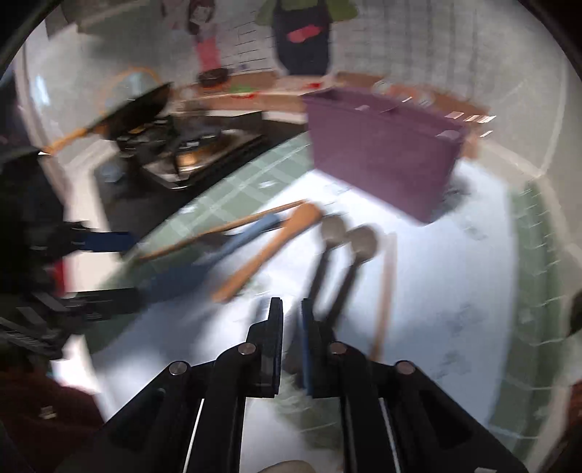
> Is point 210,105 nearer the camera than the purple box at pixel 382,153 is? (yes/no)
No
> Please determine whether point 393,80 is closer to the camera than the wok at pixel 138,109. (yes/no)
Yes
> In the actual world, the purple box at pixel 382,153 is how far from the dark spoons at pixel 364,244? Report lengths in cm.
9.3 cm
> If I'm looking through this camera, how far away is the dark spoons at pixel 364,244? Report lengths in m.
0.204 m
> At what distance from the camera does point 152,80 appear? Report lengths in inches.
27.5 in
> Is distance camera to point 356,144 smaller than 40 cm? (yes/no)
Yes
